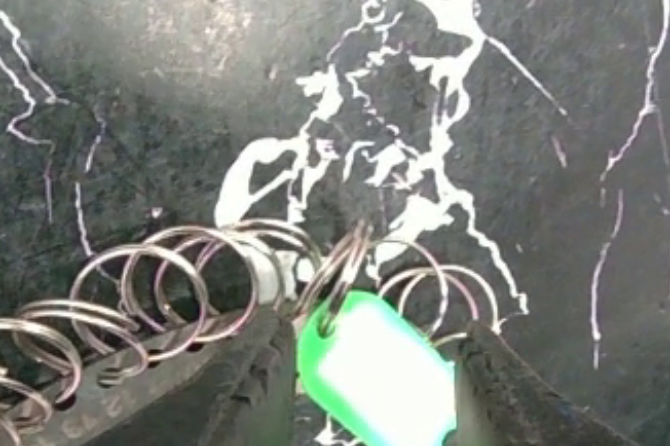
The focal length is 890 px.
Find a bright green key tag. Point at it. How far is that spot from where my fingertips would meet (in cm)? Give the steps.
Where the fingertips would meet: at (370, 332), depth ≈ 14.9 cm
Bright green key tag: at (373, 370), depth ≈ 16.3 cm
Forward = object depth - fingertip depth = 16.3 - 14.9 = 1.4 cm
Right of the fingertips ≈ 0.0 cm
Down from the fingertips ≈ 0.9 cm
Straight-line distance = √(forward² + right² + down²) = √(1.4² + 0.0² + 0.9²) = 1.7 cm
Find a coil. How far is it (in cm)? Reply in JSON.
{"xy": [136, 315], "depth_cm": 15.8}
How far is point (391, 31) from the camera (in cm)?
16.2
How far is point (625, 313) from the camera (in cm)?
23.9
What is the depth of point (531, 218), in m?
0.203
